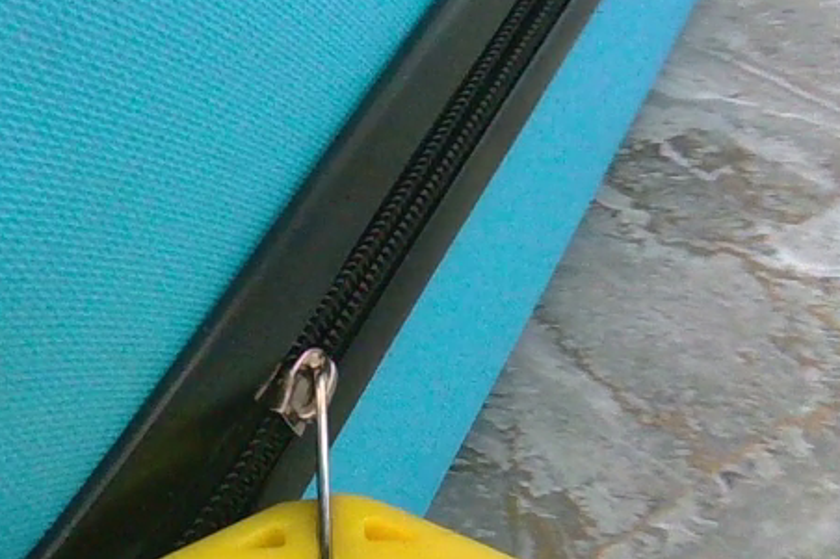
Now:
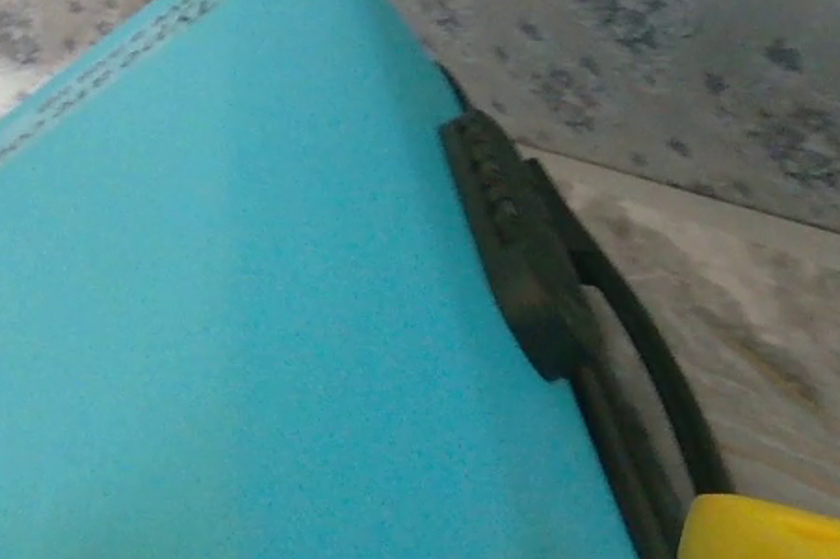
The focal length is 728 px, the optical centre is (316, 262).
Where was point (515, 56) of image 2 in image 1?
out of view
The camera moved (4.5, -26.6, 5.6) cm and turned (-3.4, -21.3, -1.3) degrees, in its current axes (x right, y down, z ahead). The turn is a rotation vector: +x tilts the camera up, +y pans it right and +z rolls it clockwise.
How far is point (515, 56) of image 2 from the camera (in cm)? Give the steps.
In image 1: out of view, so can't triangulate
Depth by eye ≈ 36.2 cm
